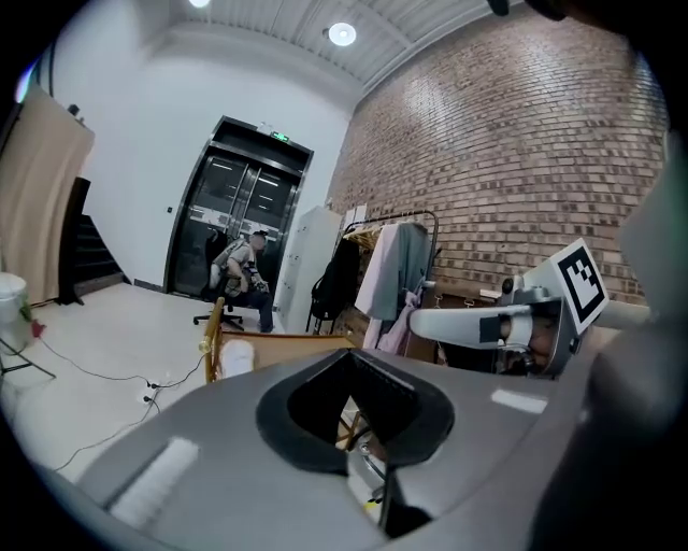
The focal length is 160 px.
pixel (x=436, y=188) vs pixel (x=294, y=325), which is further away Answer: pixel (x=294, y=325)
Please report the distance between the lens and the spot at (x=289, y=344). No need to be exact. Answer: 0.7 m
Using depth, how far is pixel (x=251, y=209) from the spot at (x=289, y=344)? No need to be exact. Answer: 2.9 m
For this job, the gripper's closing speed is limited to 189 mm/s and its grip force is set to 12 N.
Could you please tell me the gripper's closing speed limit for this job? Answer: 189 mm/s
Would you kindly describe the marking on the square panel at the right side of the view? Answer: It has a black-and-white square pattern that looks like a fiducial marker.
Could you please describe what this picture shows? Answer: A wide-angle view from a gripper shows a room with a person seated on an office chair near dark double doors, a rack of hanging clothes, and a brick wall.
Quick one: depth of pixel (x=280, y=241)? No need to be exact. Answer: 3.1 m
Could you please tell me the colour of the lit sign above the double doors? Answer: Green
